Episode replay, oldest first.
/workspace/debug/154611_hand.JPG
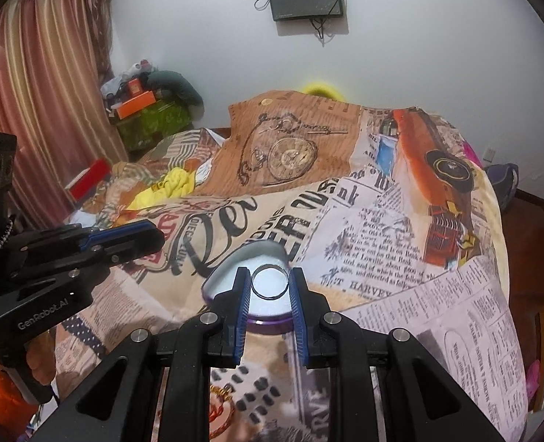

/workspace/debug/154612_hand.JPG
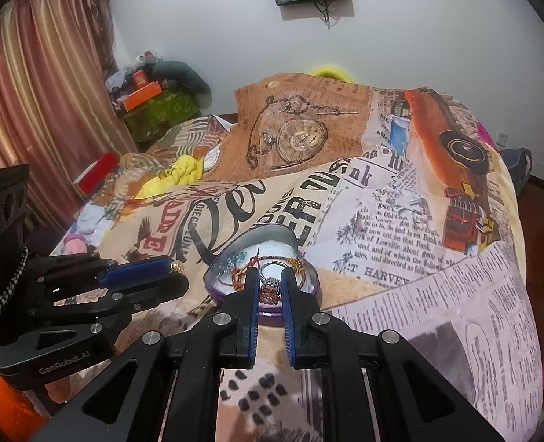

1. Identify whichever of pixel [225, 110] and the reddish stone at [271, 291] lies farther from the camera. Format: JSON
{"result": "pixel [225, 110]"}
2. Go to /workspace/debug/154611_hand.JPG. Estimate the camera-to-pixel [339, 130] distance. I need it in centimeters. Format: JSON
{"result_cm": 52.9}
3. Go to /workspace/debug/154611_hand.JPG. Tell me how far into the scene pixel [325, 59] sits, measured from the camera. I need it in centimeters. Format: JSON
{"result_cm": 105.0}
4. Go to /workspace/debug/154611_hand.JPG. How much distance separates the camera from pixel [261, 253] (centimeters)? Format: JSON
{"result_cm": 25.8}
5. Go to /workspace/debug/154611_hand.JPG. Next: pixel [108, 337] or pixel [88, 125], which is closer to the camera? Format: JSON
{"result": "pixel [108, 337]"}
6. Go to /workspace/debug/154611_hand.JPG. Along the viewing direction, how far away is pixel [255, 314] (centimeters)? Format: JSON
{"result_cm": 18.8}
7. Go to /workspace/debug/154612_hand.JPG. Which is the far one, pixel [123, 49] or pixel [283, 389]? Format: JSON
{"result": "pixel [123, 49]"}
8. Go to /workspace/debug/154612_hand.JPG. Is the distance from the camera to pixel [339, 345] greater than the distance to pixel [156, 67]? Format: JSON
{"result": false}
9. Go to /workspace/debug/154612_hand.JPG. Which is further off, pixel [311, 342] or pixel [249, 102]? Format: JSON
{"result": "pixel [249, 102]"}
